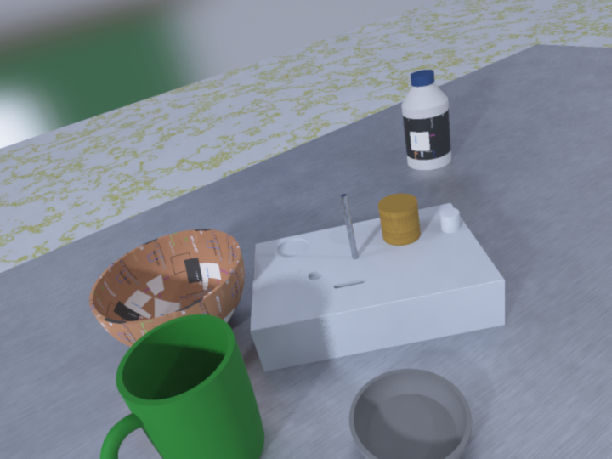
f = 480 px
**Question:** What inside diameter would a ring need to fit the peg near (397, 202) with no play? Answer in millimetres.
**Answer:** around 35 mm

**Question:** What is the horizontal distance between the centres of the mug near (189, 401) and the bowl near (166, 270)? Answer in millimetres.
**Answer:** around 145 mm

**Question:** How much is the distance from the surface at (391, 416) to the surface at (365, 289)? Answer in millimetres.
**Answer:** around 101 mm

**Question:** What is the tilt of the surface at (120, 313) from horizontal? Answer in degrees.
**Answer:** around 64°

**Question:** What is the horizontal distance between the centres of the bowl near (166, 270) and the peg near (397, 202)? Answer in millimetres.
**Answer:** around 218 mm

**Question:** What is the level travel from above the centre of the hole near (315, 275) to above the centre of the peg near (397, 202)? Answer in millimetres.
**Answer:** around 92 mm

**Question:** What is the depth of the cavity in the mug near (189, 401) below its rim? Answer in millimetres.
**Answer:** around 89 mm

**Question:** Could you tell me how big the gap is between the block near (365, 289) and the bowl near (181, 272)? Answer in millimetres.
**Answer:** around 8 mm

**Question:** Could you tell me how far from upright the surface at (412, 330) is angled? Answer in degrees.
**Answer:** around 0°

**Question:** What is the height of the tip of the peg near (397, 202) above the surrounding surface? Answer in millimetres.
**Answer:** around 35 mm

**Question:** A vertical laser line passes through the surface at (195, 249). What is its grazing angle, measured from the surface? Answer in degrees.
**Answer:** around 13°

